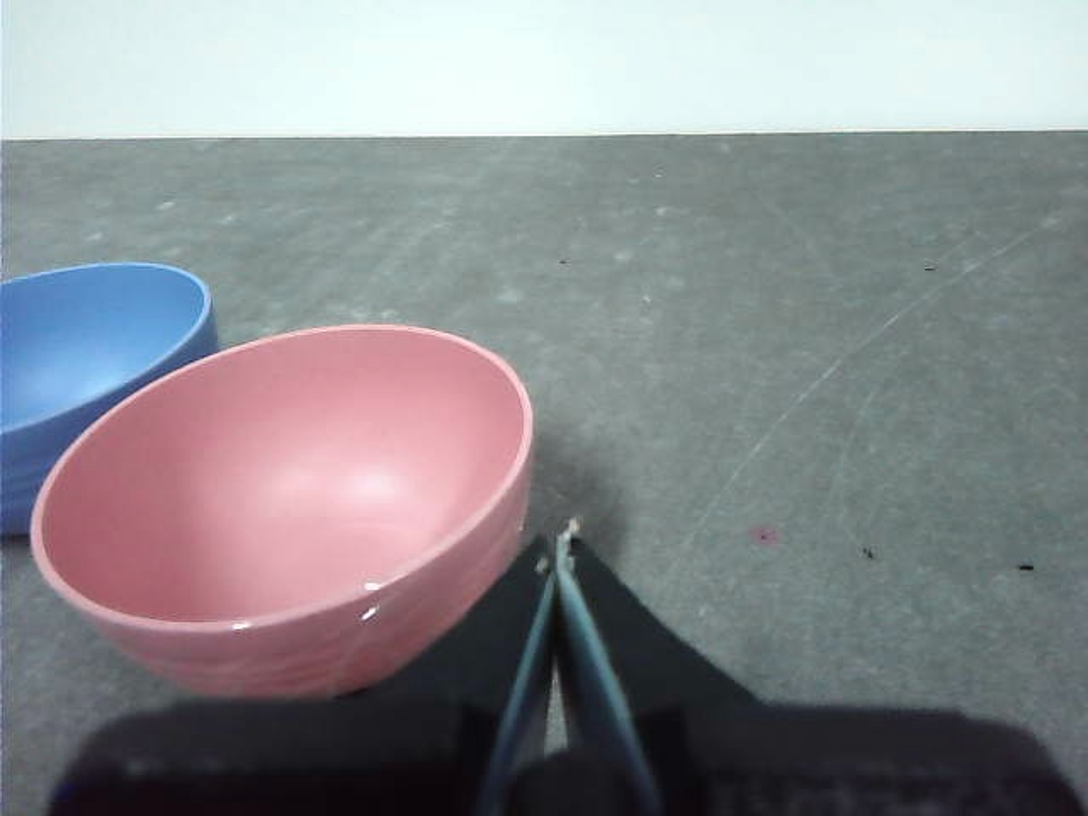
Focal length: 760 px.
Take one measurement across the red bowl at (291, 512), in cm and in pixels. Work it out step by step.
True size ≈ 13.4 cm
Opposite edges: (33, 510), (526, 510)
Size in the image = 526 − 33 = 493 px
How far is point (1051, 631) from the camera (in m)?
0.254
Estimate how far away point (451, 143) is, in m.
0.766
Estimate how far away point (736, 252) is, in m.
0.513
